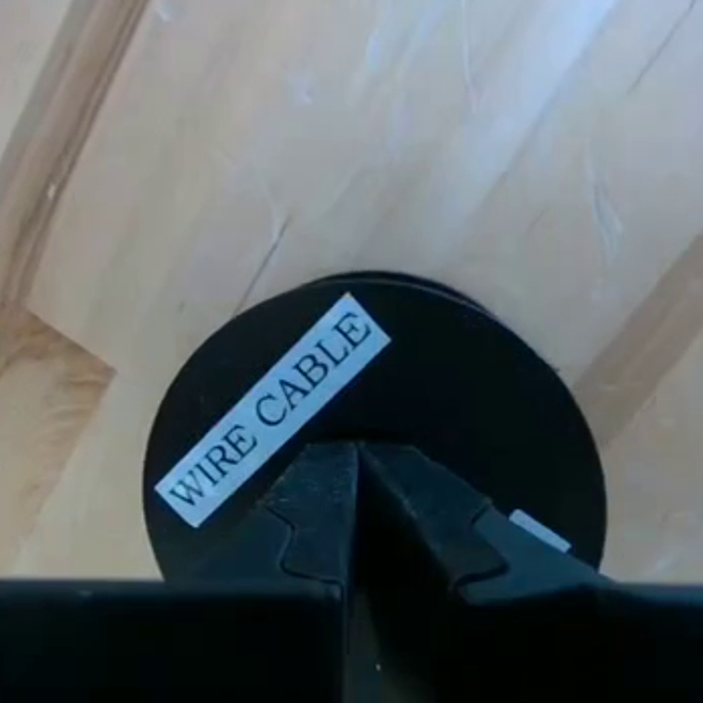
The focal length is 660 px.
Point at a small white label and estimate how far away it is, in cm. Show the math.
Location: (342, 340)
Opposite edges: (175, 510), (369, 316)
Apparent size = sqrt((369 - 175)**2 + (510 - 316)**2) = 274 px
True size ~ 4.6 cm
Depth = focal length * true size / apparent size = 660 * 4.6 / 274 = 11.1 cm
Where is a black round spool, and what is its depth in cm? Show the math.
Location: (459, 392)
Opposite edges: (154, 427), (582, 416)
Apparent size = sqrt((582 - 154)**2 + (427 - 416)**2) = 428 px
True size ~ 6.9 cm
Depth = focal length * true size / apparent size = 660 * 6.9 / 428 = 10.6 cm
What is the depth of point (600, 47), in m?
0.11
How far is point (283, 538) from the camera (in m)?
0.07
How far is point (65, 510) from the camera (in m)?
0.14
